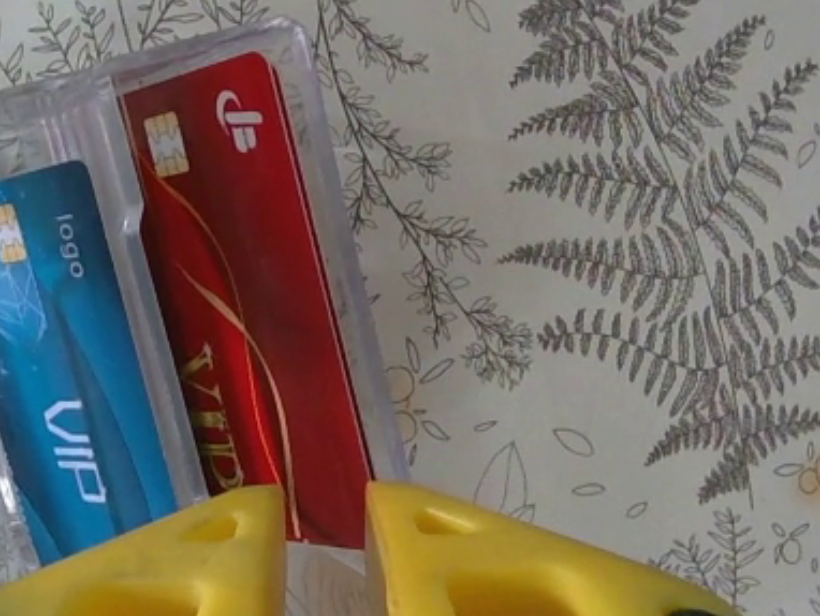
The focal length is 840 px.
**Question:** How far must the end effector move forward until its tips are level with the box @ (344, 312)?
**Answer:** 4.7 centimeters

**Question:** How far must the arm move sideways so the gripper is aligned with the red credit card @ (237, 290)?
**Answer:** 1.5 centimeters left

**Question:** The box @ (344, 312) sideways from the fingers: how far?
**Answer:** 0.4 centimeters right

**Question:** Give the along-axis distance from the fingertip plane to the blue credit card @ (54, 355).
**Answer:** 6.0 centimeters

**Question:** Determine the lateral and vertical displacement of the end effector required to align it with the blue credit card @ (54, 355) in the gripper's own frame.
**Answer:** 5.0 centimeters left; 2.0 centimeters down

